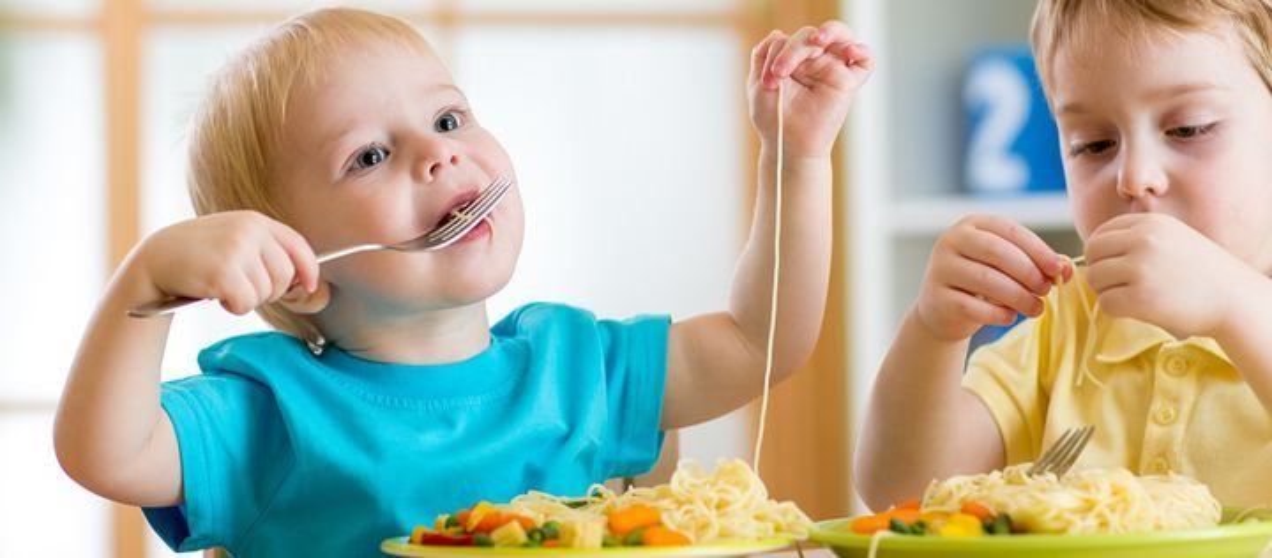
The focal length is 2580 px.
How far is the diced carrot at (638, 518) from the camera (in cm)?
106.8
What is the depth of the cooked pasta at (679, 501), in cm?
110.2
